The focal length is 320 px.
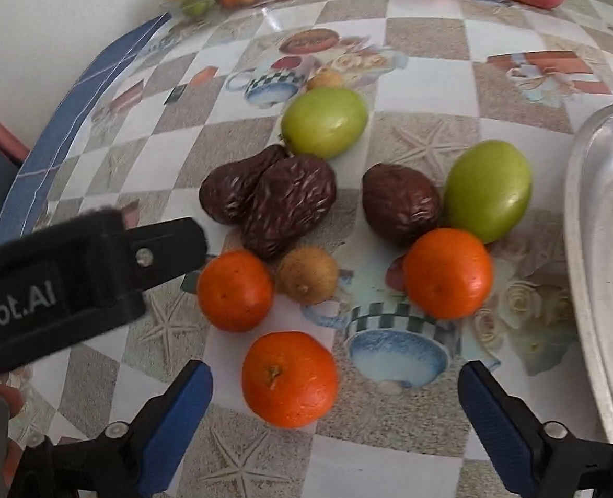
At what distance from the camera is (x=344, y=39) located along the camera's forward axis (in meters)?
0.221

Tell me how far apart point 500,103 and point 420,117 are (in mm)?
56

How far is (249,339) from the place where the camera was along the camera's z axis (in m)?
0.148

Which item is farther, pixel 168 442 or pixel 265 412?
pixel 265 412

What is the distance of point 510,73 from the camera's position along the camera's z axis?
16.4 centimetres

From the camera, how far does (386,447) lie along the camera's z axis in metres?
0.110

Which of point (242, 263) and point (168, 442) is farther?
point (242, 263)

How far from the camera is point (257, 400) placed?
10.8cm

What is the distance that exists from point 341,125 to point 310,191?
0.135ft

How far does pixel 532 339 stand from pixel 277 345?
108 millimetres

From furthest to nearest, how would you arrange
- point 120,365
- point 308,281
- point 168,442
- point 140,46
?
point 140,46, point 120,365, point 308,281, point 168,442

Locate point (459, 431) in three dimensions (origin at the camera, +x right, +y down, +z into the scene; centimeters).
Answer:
(6.1, 7.4, 10.4)

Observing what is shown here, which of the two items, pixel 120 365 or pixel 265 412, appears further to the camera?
pixel 120 365

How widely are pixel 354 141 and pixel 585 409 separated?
17.6cm

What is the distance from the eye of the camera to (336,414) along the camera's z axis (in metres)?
0.122

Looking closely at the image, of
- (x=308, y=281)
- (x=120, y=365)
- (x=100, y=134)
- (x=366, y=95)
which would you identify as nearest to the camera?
(x=308, y=281)

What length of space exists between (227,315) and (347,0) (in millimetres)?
315

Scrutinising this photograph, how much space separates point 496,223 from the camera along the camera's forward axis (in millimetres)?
112

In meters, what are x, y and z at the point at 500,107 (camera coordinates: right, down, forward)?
(0.117, -0.090, 0.158)

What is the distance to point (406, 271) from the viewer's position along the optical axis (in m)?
0.118

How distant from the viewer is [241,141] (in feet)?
0.676

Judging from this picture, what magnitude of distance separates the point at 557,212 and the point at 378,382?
12.4cm

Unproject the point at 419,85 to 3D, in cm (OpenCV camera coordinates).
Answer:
(7.1, -10.8, 18.1)
